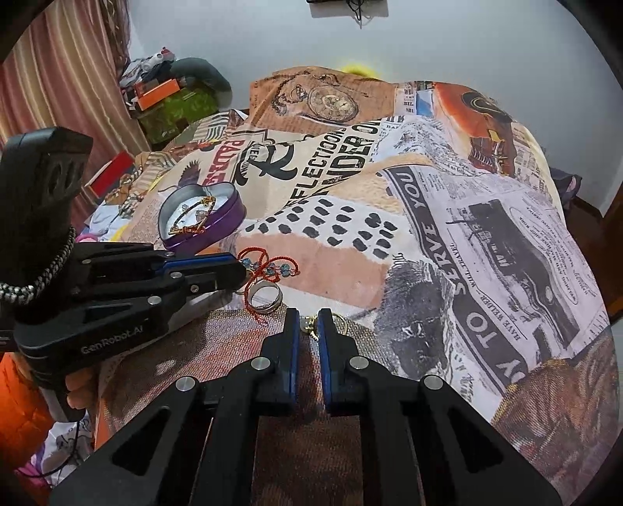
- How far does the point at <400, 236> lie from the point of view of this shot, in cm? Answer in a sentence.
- From the viewpoint of this photo, the point at <400, 236> is 16.3 cm away.
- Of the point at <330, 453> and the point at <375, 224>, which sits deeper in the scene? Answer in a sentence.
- Of the pair the point at <330, 453> and the point at <375, 224>, the one farther out is the point at <375, 224>.
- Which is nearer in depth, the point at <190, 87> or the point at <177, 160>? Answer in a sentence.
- Between the point at <190, 87> and the point at <177, 160>, the one that comes first in depth is the point at <177, 160>.
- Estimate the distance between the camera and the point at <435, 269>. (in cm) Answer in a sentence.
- The distance from the camera to the point at <435, 269> is 14.9 cm.
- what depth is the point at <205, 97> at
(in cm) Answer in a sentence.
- Seen from the camera, the point at <205, 97> lies at a depth of 133.4 cm.
